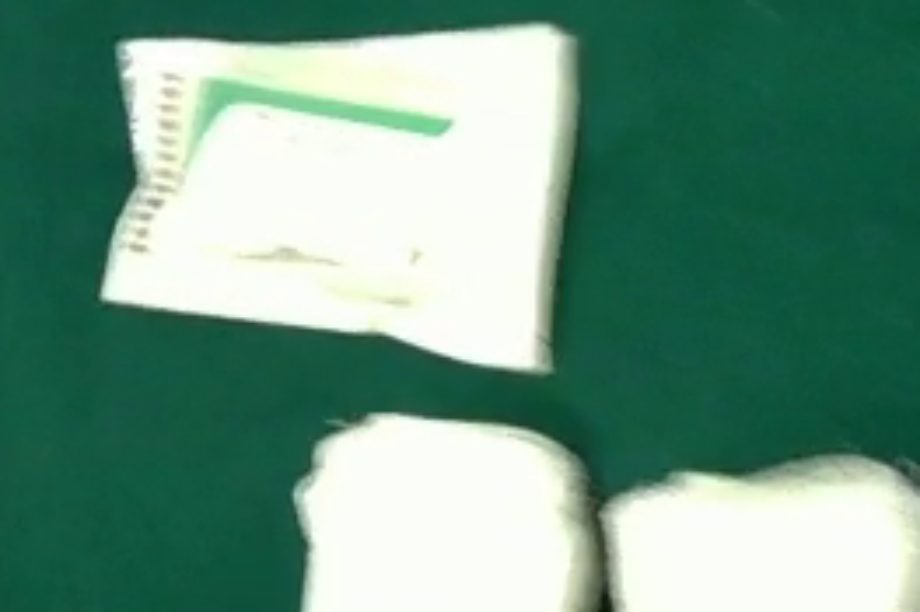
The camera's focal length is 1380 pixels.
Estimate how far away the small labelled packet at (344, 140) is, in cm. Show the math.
Actual span ≈ 5.7 cm
Endpoints: (330, 329), (352, 39)
Apparent span = √((352 - 330)² + (329 - 39)²) = 291 px
Depth = focal length × actual span / apparent span = 1380 × 5.7 / 291 = 27.0 cm
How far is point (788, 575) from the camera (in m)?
0.196
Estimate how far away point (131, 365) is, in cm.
32.1
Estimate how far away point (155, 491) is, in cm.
31.5
